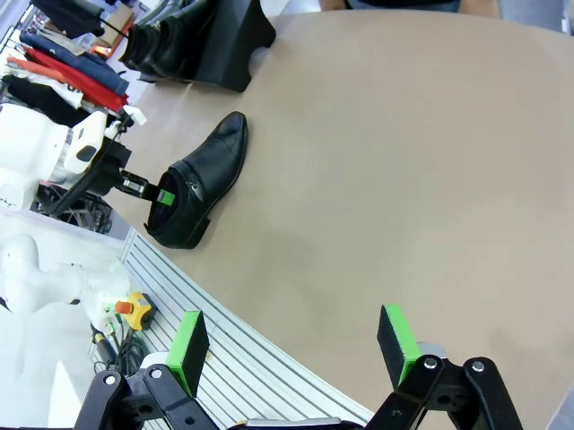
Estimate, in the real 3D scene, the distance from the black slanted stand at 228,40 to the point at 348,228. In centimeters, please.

Approximately 45.4 cm.

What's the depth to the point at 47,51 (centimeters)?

Approximately 117.9 cm.

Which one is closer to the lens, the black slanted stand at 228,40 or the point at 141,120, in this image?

The point at 141,120.

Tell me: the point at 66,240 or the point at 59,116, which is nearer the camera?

The point at 59,116.

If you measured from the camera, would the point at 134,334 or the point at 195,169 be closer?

The point at 195,169.

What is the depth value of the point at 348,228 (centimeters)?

Approximately 43.0 cm.

